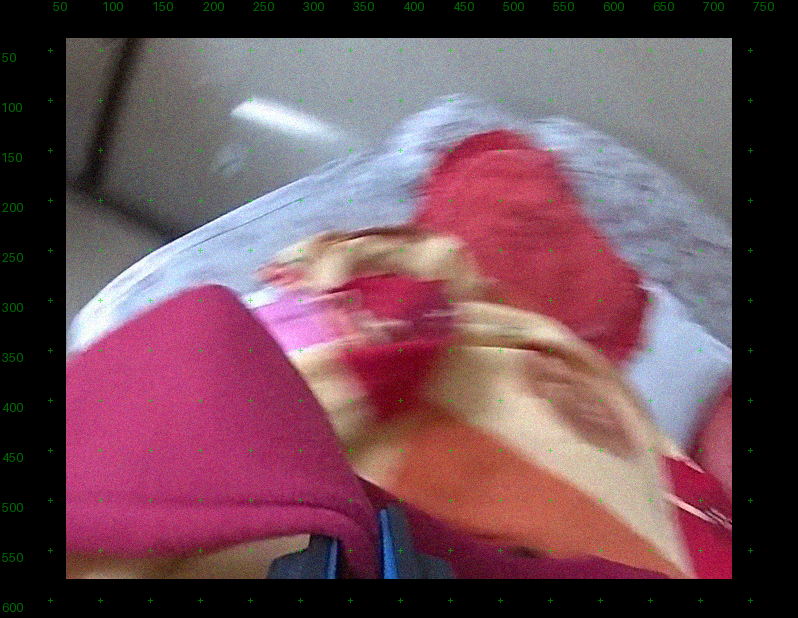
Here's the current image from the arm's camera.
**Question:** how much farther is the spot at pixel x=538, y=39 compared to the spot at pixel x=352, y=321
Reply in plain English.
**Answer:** My estimate is 68 centimeters.

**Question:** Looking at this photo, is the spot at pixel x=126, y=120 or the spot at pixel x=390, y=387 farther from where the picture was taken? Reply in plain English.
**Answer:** The spot at pixel x=126, y=120, I'd say.

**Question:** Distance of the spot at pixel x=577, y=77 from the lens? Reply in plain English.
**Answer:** 100 centimeters or so.

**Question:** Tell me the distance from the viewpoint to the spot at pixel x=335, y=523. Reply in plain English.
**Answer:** Approximately 10 centimeters.

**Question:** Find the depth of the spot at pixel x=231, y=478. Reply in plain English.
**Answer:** Depth: 10 centimeters.

